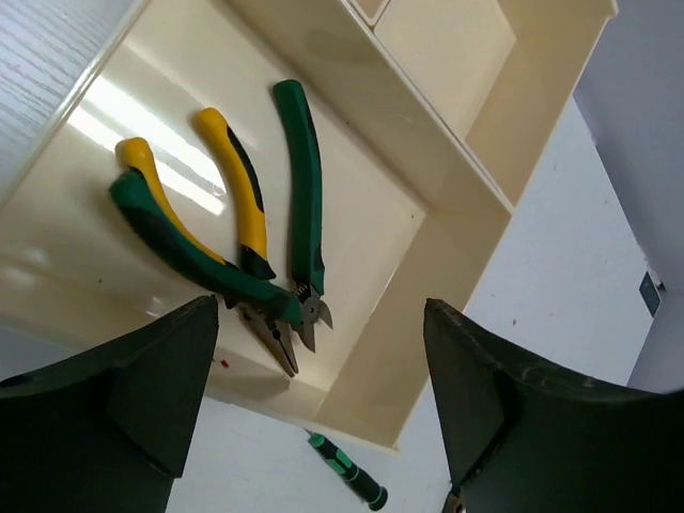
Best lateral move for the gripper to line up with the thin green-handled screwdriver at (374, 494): right.
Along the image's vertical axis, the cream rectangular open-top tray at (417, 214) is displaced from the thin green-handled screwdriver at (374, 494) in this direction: up.
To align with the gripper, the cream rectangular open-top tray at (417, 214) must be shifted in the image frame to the left.
